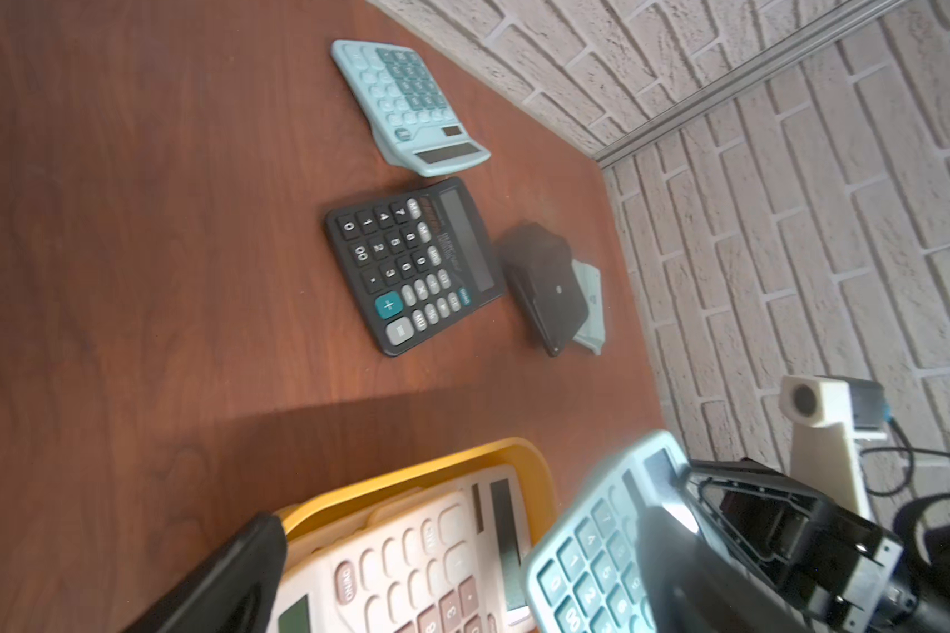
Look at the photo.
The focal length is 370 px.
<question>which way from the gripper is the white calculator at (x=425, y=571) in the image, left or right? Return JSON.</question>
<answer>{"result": "left"}</answer>
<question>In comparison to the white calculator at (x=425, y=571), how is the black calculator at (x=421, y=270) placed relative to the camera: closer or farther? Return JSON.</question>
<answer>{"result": "farther"}</answer>
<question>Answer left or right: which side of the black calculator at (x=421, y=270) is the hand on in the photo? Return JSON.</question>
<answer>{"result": "right"}</answer>
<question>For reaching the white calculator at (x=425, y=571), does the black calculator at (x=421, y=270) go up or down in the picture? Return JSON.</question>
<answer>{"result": "down"}</answer>
